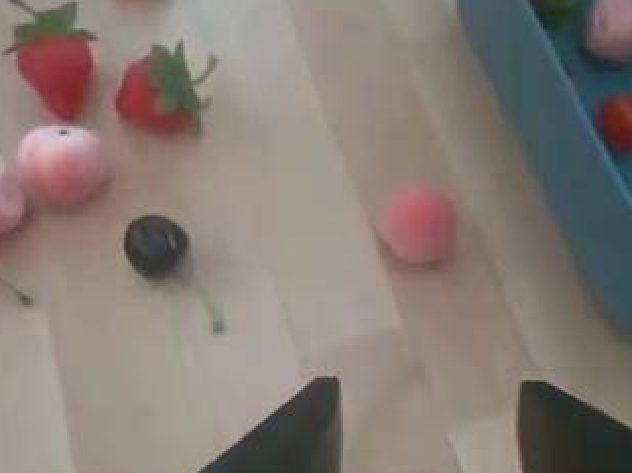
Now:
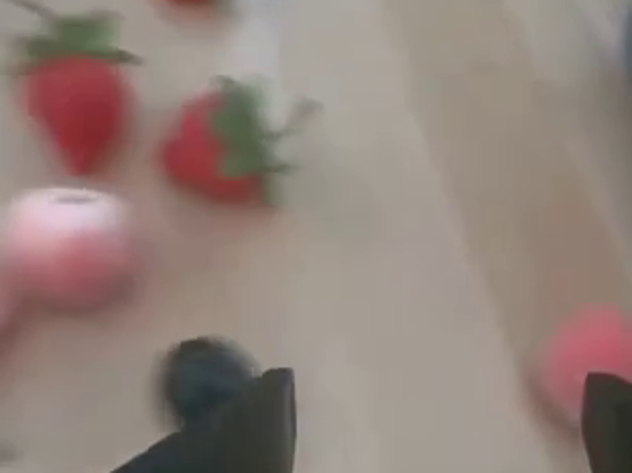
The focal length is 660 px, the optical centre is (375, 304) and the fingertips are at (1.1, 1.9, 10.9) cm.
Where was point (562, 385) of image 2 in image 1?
[392, 232]
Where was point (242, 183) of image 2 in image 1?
[175, 116]
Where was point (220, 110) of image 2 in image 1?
[154, 67]
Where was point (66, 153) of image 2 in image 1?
[51, 104]
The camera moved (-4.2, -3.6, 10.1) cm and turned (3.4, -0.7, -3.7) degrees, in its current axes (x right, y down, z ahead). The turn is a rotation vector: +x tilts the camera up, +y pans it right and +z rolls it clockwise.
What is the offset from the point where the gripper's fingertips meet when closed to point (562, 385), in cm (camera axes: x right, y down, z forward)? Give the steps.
Same point in image 1: (392, 232)
Lens distortion: small
Corrected for the turn = (392, 232) rotated by (-3.4, 0.7, 3.7) degrees = (403, 273)
Shift in x = 403 - 562 = -159 px
Pixels from centre = 403 - 375 = 28 px
Depth = (focal length * move right - pixels from centre * move ahead) / shift = (660 * (-4.2) - 28 * 10.1) / (-159) = (-2772 - 282.8) / (-159) = -3054.8 / (-159) = 19.2 cm
Right of the camera = (x - centre x) * depth / focal length = (562 - 375) * 19.2 / 660 = 5.4 cm
Down from the camera = (y - centre y) * depth / focal length = (385 - 304) * 19.2 / 660 = 2.4 cm
From the fingertips = (right, down, depth) - fingertips = (5.4, 2.4, 19.2) - (1.1, 1.9, 10.9) = (4.3, 0.5, 8.3) cm
Between the fingers? no
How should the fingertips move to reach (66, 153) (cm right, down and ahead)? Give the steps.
Same point in image 1: (51, 104)
Lens distortion: small, but the point shifts too little to triangulate reliably
Estimated depth: about 20.5 cm
Right of the camera = (x - centre x) * depth / focal length = (66 - 375) * 20.5 / 660 = -9.6 cm
Down from the camera = (y - centre y) * depth / focal length = (153 - 304) * 20.5 / 660 = -4.7 cm
From the fingertips = (right, down, depth) - fingertips = (-9.6, -4.7, 20.5) - (1.1, 1.9, 10.9) = (-10.7, -6.6, 9.6) cm
Between the fingers? no
